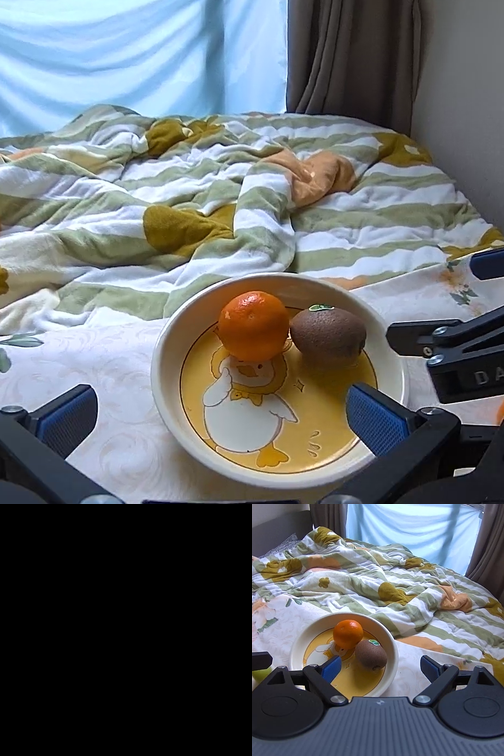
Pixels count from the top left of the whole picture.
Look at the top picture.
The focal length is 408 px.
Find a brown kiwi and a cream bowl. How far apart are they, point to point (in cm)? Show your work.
Brown kiwi: pixel (328, 336), depth ~ 30.2 cm
Cream bowl: pixel (167, 384), depth ~ 29.4 cm
Difference in the image plane ~ 12.6 cm
Depth difference = 30.2 - 29.4 = 0.8 cm
Distance = sqrt(difference in the image plane**2 + depth difference**2) = sqrt(12.6**2 + 0.8**2) = 12.6 cm
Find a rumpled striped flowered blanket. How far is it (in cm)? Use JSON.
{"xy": [90, 221], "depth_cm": 73.1}
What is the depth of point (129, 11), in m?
1.078
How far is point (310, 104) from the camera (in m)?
1.254
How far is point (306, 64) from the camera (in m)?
1.182
